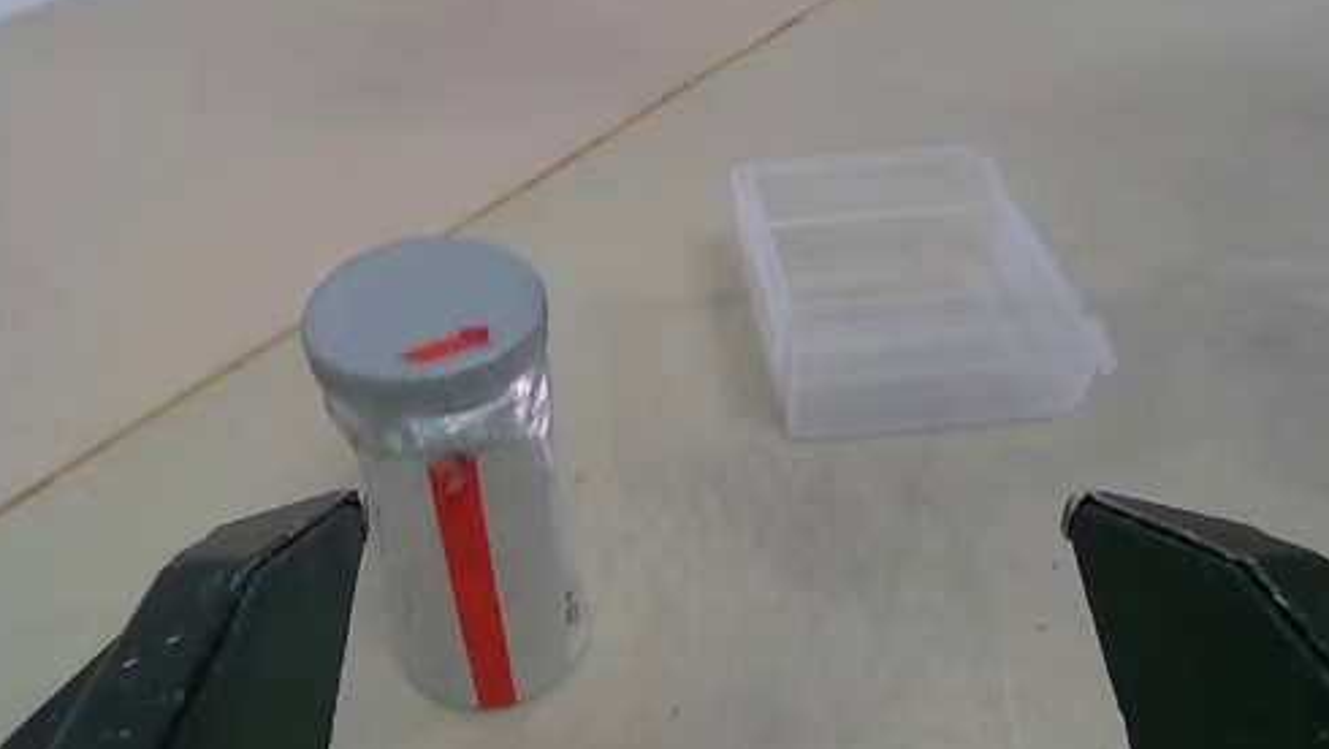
if the fingers only open to 20 mm, is the ribbed grey lid narrow enough for them?
a) Yes b) No
b
Going from the red strip at (459, 503) to the ribbed grey lid at (421, 327), what are the camera-frame left/right, up/down and forward/back distances?
a) left 5 mm; down 34 mm; back 14 mm b) left 5 mm; up 34 mm; back 14 mm
b
